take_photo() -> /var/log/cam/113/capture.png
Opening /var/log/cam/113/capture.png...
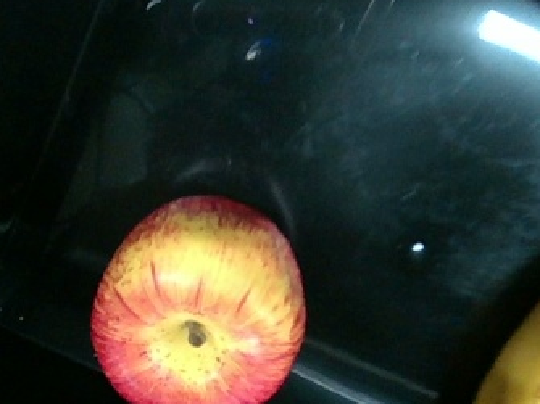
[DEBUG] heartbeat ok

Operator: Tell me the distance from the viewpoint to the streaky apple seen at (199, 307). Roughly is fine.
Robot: 19 centimetres.
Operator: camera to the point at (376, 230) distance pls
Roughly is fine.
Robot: That's 25 centimetres.
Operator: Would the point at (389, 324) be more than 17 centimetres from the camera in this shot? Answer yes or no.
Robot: yes
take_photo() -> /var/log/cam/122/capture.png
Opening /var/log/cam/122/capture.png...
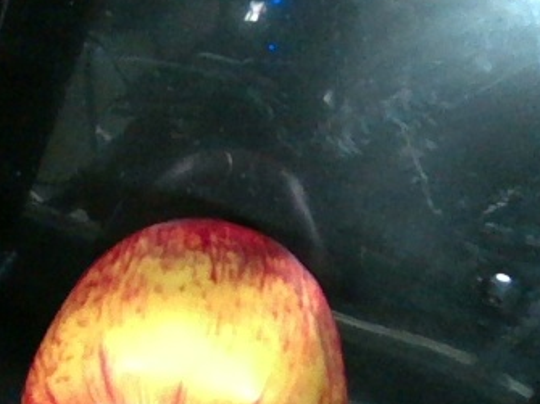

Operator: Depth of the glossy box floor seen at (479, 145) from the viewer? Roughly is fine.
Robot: Roughly 16 centimetres.
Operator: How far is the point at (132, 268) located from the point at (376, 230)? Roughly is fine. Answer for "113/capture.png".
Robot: About 10 centimetres apart.
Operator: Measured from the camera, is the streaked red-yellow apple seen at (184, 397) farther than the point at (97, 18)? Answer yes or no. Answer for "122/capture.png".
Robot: no
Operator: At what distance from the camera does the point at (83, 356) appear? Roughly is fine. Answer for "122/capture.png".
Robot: Somewhere near 11 centimetres.
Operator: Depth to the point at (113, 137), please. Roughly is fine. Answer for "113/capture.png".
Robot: Depth: 24 centimetres.
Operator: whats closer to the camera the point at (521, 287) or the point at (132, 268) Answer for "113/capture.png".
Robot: The point at (132, 268), I think.
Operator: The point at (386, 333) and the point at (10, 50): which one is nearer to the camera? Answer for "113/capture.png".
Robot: the point at (10, 50)
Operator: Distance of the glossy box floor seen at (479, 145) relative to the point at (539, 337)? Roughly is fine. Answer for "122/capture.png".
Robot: Looks like 6 centimetres.
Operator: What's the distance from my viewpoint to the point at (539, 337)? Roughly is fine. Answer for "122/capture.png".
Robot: The point at (539, 337) sits about 18 centimetres away.
